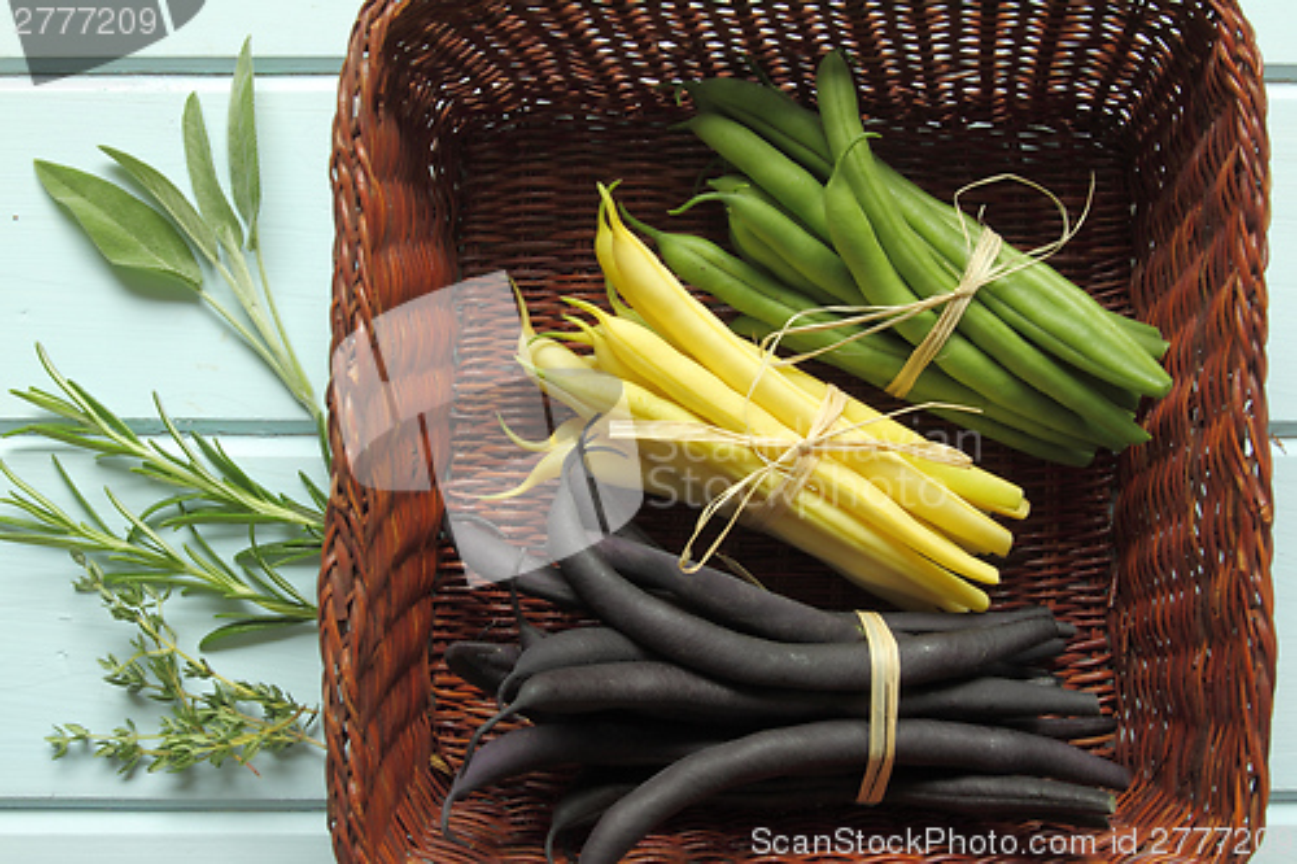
Work out how long the green bean bundle at <914, 265> is. Report lengths in inches.
Answer:
5.3 in
Need depth of the sage sprig at <193, 229> from the camera. Report lengths in inches.
Answer:
12.1 in
